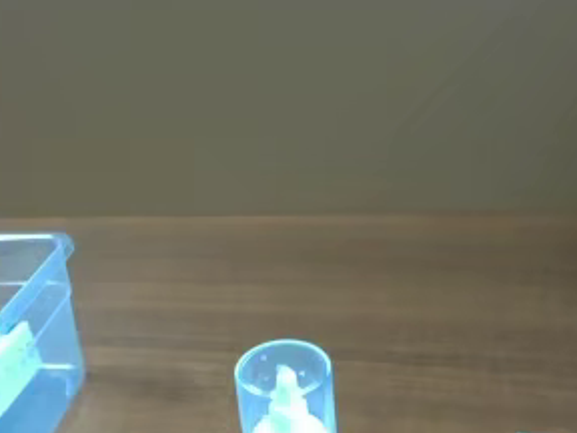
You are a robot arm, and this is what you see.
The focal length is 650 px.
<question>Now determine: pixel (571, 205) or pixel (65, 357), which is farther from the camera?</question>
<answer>Probably pixel (571, 205).</answer>
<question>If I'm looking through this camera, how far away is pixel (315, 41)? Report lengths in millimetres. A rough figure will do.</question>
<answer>Estimated at 554 millimeters.</answer>
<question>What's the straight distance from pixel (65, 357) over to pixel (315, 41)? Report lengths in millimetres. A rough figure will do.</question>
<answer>The distance is about 329 millimeters.</answer>
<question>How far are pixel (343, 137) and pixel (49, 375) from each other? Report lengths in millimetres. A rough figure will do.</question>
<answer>Somewhere around 335 millimeters.</answer>
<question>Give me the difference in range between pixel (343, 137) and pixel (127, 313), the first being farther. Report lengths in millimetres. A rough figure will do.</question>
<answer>That's about 99 millimeters.</answer>
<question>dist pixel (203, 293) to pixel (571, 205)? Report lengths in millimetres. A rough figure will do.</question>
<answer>approx 330 millimeters</answer>
